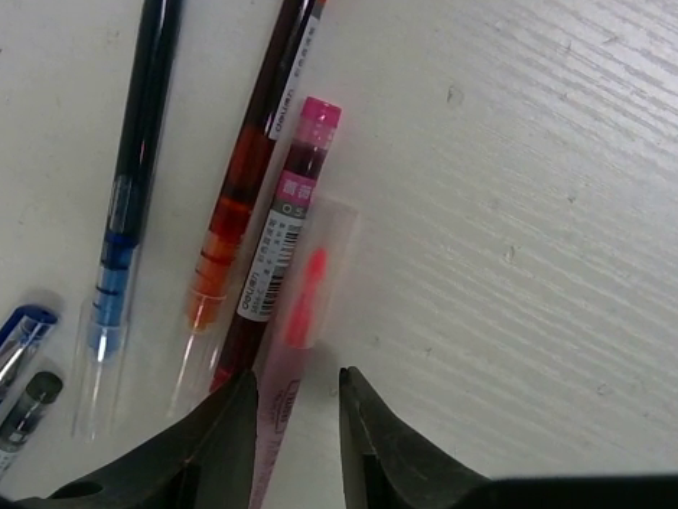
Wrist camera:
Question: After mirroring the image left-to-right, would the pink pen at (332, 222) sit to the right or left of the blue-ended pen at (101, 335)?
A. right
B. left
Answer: B.

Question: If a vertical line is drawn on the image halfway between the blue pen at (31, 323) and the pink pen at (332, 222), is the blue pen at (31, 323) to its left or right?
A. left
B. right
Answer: A.

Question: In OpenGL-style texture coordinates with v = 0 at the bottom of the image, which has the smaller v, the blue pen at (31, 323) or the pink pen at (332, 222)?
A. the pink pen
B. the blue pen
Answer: B.

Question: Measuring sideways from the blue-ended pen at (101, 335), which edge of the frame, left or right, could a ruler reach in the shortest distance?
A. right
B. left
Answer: B.

